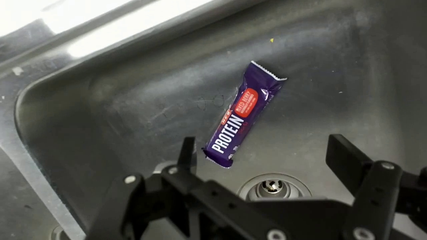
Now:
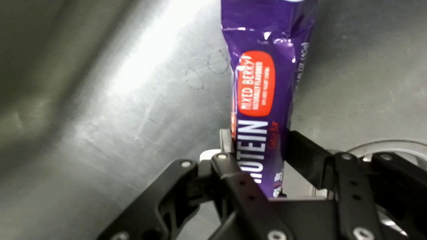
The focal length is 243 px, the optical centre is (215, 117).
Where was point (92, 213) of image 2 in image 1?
[106, 157]
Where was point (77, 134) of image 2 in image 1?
[112, 105]
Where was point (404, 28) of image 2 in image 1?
[309, 123]
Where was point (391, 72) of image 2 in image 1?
[298, 140]
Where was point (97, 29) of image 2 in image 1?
[162, 56]
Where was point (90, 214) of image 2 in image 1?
[104, 158]
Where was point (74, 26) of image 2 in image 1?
[152, 51]
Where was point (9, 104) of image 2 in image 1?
[90, 75]
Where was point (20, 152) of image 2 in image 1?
[81, 104]
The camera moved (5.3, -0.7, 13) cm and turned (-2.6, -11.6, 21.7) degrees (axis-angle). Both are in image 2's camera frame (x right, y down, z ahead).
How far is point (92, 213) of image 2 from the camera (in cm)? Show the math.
In image 1: (106, 157)
Lens distortion: small
Corrected for the turn = (106, 157) rotated by (2.6, 11.6, -21.7) degrees = (179, 170)
Disparity in x = 179 − 92 = 87 px
Pixels from centre = 179 − 215 = -36 px
Depth = (focal length × move right − pixels from centre × move ahead) ÷ disparity = (243 × 5.3 − (-36) × 13) ÷ 87 = (1287.9 − (-468)) ÷ 87 = 1755.9 ÷ 87 = 20.2 cm
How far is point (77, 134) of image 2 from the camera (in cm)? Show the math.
In image 1: (112, 105)
Lens distortion: small
Corrected for the turn = (112, 105) rotated by (2.6, 11.6, -21.7) degrees = (166, 123)
Disparity in x = 166 − 77 = 89 px
Pixels from centre = 166 − 215 = -49 px
Depth = (focal length × move right − pixels from centre × move ahead) ÷ disparity = (243 × 5.3 − (-49) × 13) ÷ 89 = (1287.9 − (-637)) ÷ 89 = 1924.9 ÷ 89 = 21.6 cm
